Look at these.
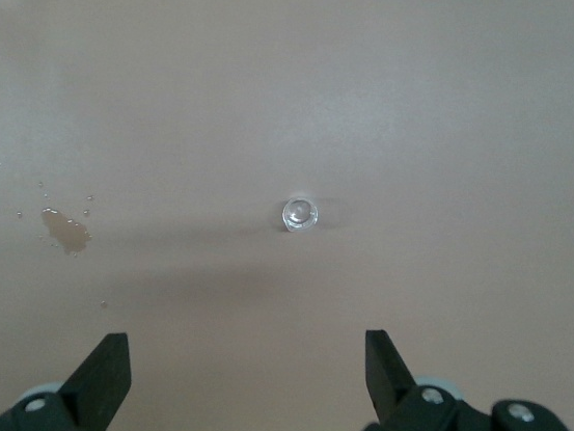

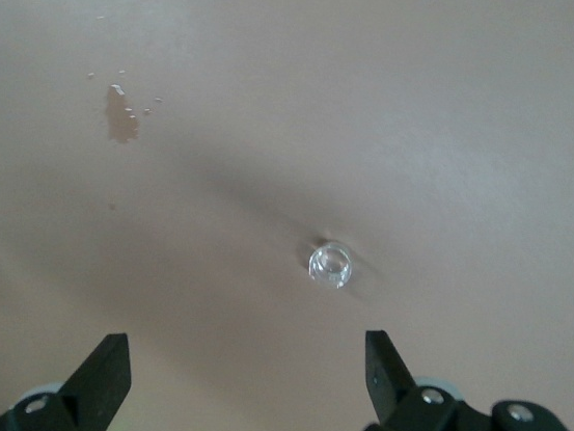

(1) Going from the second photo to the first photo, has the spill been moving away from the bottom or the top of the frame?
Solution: The top.
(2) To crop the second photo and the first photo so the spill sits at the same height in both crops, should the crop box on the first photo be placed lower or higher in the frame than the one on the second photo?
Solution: Lower.
